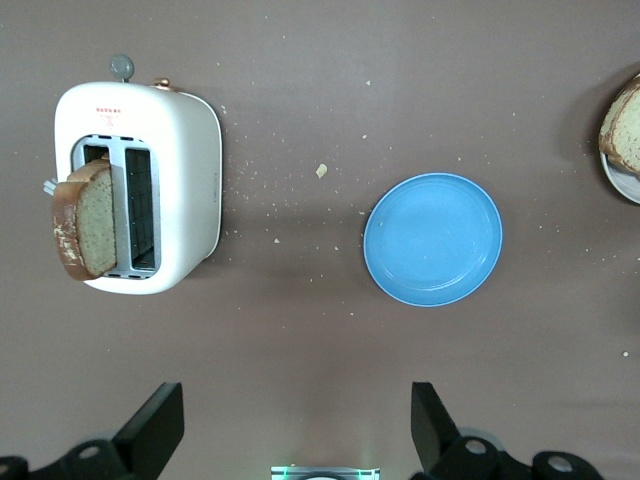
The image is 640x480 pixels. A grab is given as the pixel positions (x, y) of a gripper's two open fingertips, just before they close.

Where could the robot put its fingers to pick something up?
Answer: [[422, 207], [425, 155]]

